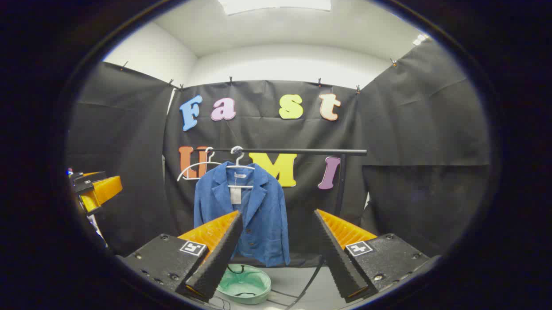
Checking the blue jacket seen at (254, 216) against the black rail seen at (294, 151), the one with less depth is the black rail.
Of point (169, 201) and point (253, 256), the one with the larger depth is point (169, 201).
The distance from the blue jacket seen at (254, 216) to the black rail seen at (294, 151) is 15 inches.
